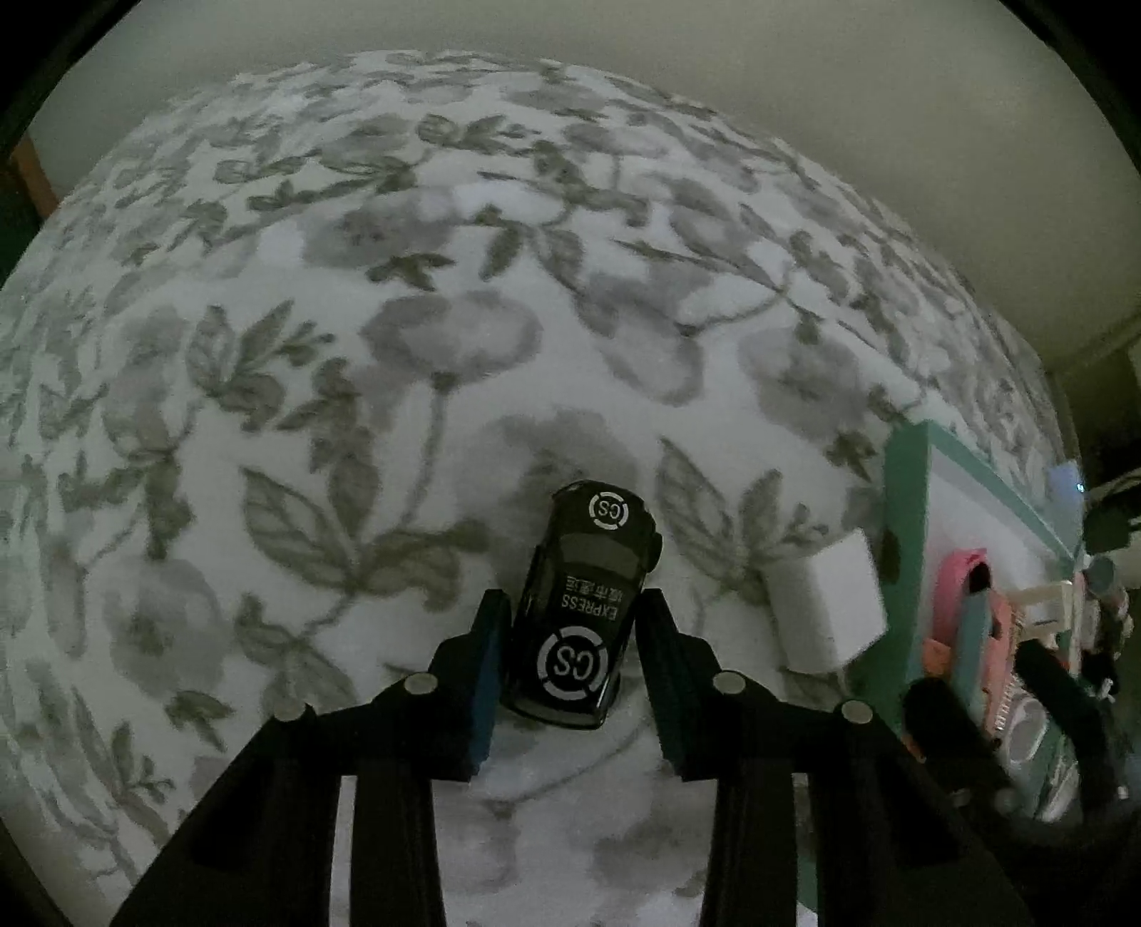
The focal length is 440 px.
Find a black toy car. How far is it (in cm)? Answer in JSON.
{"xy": [585, 607], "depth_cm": 10.7}
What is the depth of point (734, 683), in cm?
7.8
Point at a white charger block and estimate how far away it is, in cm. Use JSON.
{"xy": [831, 607], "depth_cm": 12.5}
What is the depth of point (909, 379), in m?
0.19
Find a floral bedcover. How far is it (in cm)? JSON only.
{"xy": [357, 357], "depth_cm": 14.7}
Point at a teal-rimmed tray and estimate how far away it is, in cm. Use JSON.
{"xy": [906, 543], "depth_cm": 14.7}
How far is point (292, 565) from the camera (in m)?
0.12
